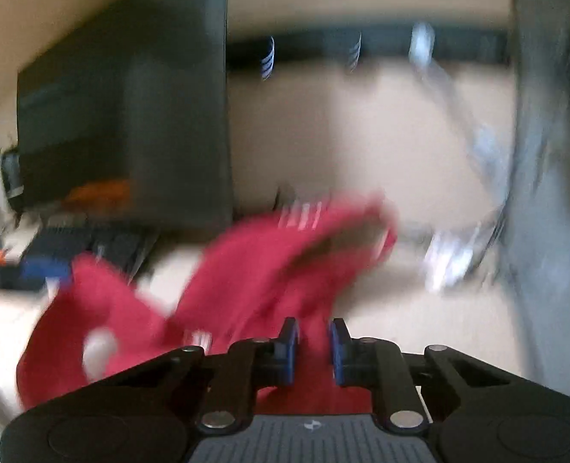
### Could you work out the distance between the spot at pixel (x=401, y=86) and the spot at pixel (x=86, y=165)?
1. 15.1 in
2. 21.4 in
2

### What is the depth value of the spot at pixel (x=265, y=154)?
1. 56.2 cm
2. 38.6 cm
1

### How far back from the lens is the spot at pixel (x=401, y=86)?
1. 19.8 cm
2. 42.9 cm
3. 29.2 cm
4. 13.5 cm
2

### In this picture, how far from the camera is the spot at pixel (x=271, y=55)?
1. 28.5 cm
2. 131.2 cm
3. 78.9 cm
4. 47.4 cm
4

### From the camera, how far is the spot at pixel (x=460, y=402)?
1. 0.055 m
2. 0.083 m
1

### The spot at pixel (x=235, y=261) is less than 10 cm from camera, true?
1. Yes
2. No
2

